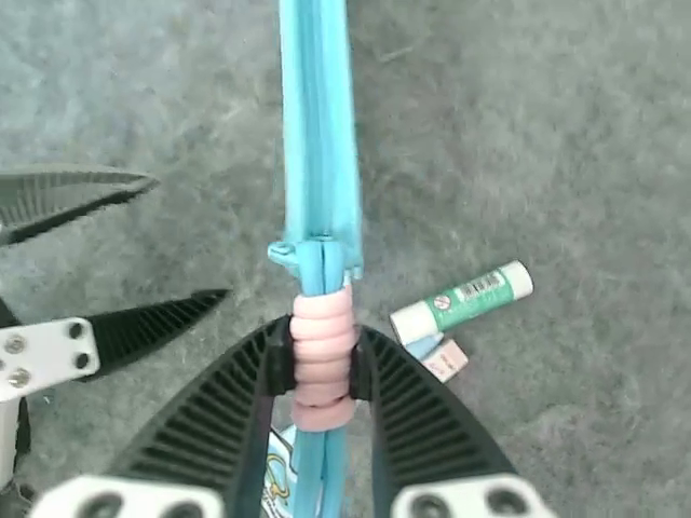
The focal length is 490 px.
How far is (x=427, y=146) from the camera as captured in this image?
0.288 m

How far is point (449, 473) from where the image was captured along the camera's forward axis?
0.273 feet

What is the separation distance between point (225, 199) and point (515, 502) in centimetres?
24.1

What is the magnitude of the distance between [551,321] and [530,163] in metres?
0.096

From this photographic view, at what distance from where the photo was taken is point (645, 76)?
293 mm

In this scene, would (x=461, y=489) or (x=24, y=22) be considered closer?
(x=461, y=489)

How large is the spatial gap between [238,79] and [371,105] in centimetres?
7.8

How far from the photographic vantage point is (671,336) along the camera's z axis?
0.299 meters

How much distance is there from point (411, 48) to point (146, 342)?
0.707ft

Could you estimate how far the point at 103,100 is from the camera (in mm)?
277

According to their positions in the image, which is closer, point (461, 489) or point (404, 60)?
point (461, 489)

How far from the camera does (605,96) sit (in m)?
0.293

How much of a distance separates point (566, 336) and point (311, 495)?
21.2 centimetres

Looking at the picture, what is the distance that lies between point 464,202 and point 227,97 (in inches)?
5.95

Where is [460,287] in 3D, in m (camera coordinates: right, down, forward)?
(0.062, 0.017, 0.285)

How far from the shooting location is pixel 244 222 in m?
0.284

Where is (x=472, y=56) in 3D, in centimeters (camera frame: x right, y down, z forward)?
(6.9, -12.0, 28.9)

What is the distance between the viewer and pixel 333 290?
0.429 ft

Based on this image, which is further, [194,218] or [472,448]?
[194,218]

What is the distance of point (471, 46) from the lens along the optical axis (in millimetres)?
289

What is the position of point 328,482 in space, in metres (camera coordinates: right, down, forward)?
(-0.008, 0.065, 0.141)
